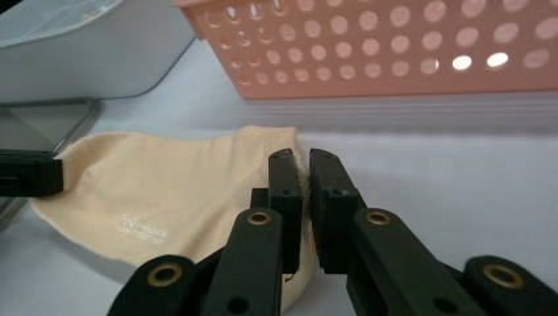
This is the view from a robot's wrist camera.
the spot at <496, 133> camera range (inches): 6
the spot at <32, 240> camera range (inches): 8
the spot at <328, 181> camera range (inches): 3
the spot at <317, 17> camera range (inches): 6
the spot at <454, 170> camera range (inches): 5
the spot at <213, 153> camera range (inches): 7
